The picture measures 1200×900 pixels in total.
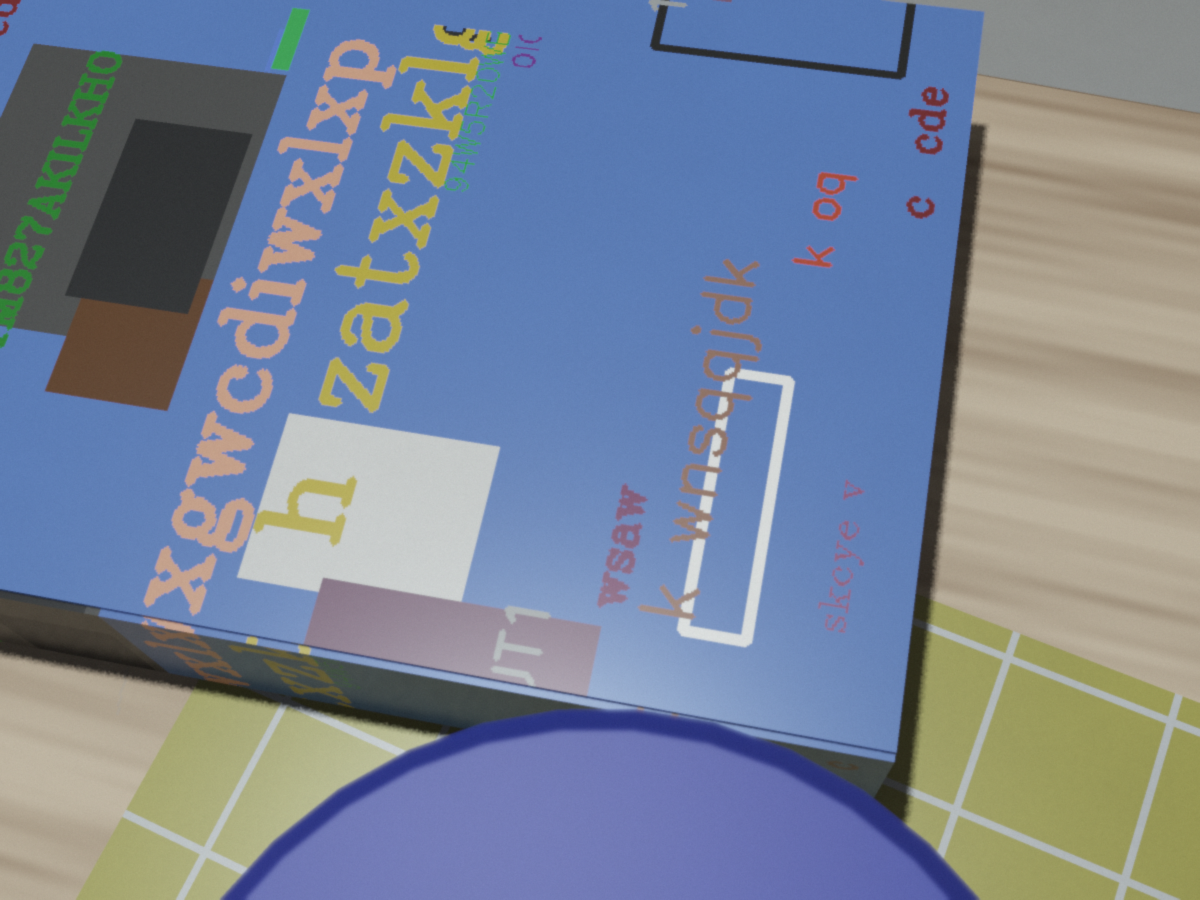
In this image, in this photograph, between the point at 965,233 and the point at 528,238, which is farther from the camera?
the point at 965,233

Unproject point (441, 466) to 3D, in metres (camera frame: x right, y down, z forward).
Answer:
(-0.022, 0.002, 0.198)

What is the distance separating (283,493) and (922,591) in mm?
96

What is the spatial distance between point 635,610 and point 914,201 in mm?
74

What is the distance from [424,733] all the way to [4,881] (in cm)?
6.4

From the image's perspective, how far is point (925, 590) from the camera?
8.57 inches

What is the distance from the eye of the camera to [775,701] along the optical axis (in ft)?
0.596

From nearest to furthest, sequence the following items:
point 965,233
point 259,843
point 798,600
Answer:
point 798,600
point 259,843
point 965,233

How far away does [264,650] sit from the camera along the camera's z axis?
0.631 ft

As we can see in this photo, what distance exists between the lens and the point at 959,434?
228mm

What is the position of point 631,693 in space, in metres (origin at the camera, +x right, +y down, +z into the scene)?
(0.004, 0.031, 0.183)

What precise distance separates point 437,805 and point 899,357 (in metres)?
0.122

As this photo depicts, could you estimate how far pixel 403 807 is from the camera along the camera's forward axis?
97mm

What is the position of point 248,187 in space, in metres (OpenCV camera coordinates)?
(-0.054, -0.040, 0.219)

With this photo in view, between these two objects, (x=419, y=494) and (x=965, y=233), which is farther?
(x=965, y=233)

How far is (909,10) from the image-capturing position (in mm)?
225

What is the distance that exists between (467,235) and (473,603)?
0.057 metres

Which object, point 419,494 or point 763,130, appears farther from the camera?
point 763,130

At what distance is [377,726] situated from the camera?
0.214 meters

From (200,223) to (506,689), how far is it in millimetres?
87

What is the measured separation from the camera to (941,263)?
0.206 m

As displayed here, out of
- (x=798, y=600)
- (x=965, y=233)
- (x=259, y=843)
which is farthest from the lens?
(x=965, y=233)

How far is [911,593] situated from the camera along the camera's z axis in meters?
0.186
